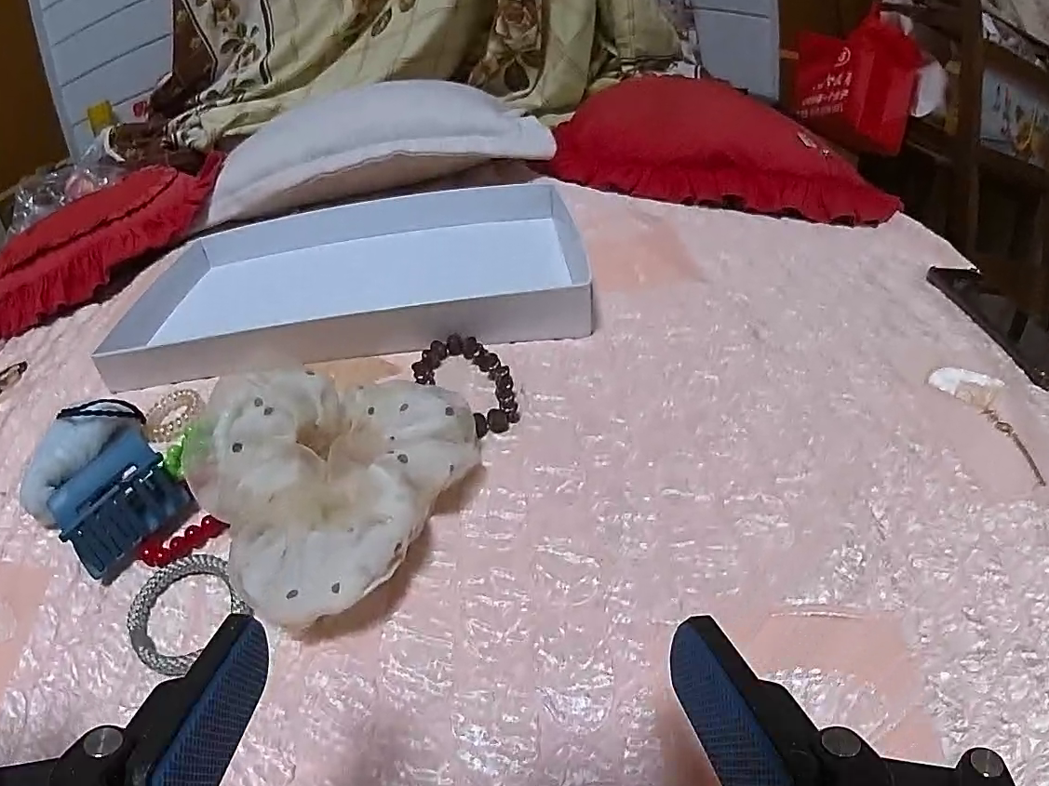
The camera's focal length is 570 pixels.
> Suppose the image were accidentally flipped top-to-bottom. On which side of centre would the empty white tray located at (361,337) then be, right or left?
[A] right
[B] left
B
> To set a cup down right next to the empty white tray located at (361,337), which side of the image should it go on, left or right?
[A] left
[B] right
A
